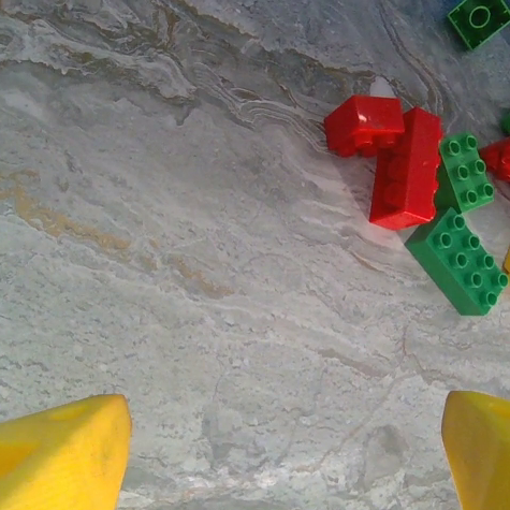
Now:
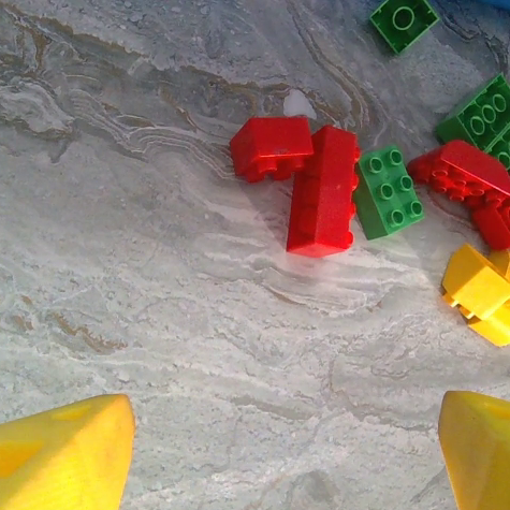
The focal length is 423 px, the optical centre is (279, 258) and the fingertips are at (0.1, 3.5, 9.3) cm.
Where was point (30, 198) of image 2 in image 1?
[159, 154]
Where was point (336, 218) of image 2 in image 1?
[421, 192]
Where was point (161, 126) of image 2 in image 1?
[267, 100]
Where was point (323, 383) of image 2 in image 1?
[397, 346]
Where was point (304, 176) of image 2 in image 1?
[389, 154]
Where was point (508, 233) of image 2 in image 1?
out of view
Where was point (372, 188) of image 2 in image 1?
[449, 169]
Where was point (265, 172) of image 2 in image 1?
[360, 146]
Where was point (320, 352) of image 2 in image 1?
[395, 317]
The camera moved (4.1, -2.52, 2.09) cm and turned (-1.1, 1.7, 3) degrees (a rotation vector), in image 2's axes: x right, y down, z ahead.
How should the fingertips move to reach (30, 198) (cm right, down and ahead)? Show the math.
In image 1: (159, 154)
Lens distortion: small
With the camera's turn undone = (159, 154) rotated by (1.1, -1.7, -3) degrees = (139, 151)
Disparity in x = 139 - 30 = 109 px
Pixels from centre = 139 - 279 = -140 px
Depth = (focal length * move right - pixels from centre * move ahead) / disparity = (423 * 4.1 - (-140) * 2.09) / 109 = (1734.3 - (-292.6)) / 109 = 2026.9 / 109 = 18.6 cm
Right of the camera = (x - centre x) * depth / focal length = (30 - 279) * 18.6 / 423 = -10.9 cm
Down from the camera = (y - centre y) * depth / focal length = (198 - 258) * 18.6 / 423 = -2.6 cm
From the fingertips = (right, down, depth) - fingertips = (-10.9, -2.6, 18.6) - (0.1, 3.5, 9.3) = (-11.0, -6.1, 9.3) cm
Would closing now pinch that exact spot? no
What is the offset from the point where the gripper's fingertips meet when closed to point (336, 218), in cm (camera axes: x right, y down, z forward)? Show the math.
In image 1: (421, 192)
Lens distortion: small
With the camera's turn undone = (421, 192) rotated by (1.1, -1.7, -3) degrees = (404, 177)
Disparity in x = 404 - 336 = 68 px
Pixels from centre = 404 - 279 = 125 px
Depth = (focal length * move right - pixels from centre * move ahead) / disparity = (423 * 4.1 - 125 * 2.09) / 68 = (1734.3 - 261.25) / 68 = 1473.05 / 68 = 21.7 cm
Right of the camera = (x - centre x) * depth / focal length = (336 - 279) * 21.7 / 423 = 2.9 cm
Down from the camera = (y - centre y) * depth / focal length = (218 - 258) * 21.7 / 423 = -2.1 cm
From the fingertips = (right, down, depth) - fingertips = (2.9, -2.1, 21.7) - (0.1, 3.5, 9.3) = (2.8, -5.6, 12.4) cm
Would closing now pinch that exact spot? no
